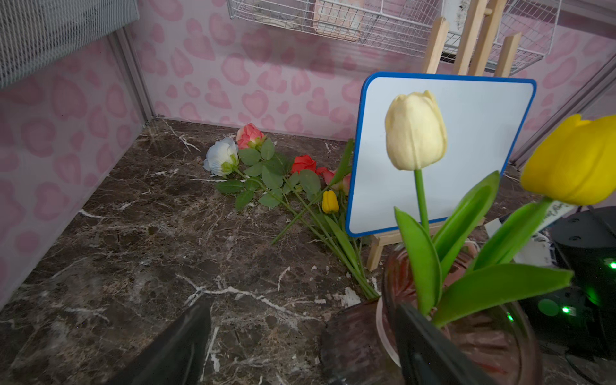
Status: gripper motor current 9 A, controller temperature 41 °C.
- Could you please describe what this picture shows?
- The picture shows artificial-looking flowers lying on and held above a dark marble-patterned surface, with a small blue-edged whiteboard on a wooden easel and a pink heart-patterned backdrop behind them.
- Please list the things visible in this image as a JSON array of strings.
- ["white tulip", "yellow tulips", "pink rose", "white rose", "red flower", "green leaves", "small whiteboard with blue border", "wooden easel", "wire rack", "dark marble-patterned surface", "pink heart-patterned wall covering", "black device with green lights"]
- Distance from the point at (373, 107) to the orange tulip @ (330, 202)?
- I get 8.4 in.
- 40 in: is the orange tulip @ (330, 202) farther than that from the camera?
- Nope
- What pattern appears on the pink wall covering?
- Hearts.
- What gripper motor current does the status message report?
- The reported gripper motor current is 9 A.
